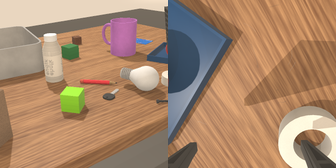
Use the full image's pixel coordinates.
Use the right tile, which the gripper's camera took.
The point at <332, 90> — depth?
About 12.7 cm from the camera.
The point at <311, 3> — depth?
About 11.4 cm from the camera.
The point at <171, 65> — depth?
About 14.9 cm from the camera.
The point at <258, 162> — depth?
About 16.1 cm from the camera.
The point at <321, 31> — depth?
About 11.7 cm from the camera.
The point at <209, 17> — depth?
About 13.3 cm from the camera.
